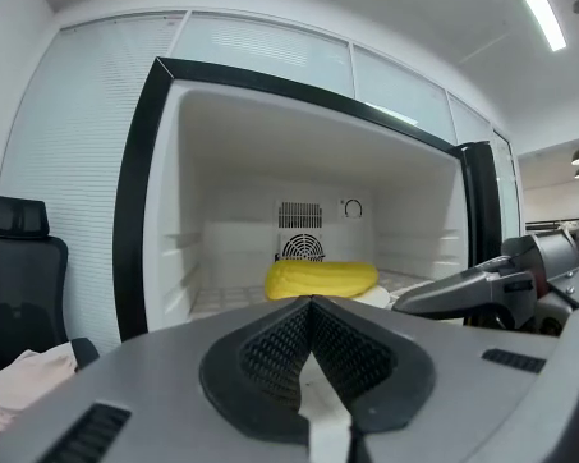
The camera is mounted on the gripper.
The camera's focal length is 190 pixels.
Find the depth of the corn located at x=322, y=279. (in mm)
198 mm.
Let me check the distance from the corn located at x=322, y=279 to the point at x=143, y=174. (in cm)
17.7 cm.
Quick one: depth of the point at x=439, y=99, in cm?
109.6 cm.
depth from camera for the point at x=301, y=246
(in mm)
348 mm.
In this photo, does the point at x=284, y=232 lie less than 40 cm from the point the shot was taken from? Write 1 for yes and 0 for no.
1
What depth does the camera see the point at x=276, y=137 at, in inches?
6.9 in.
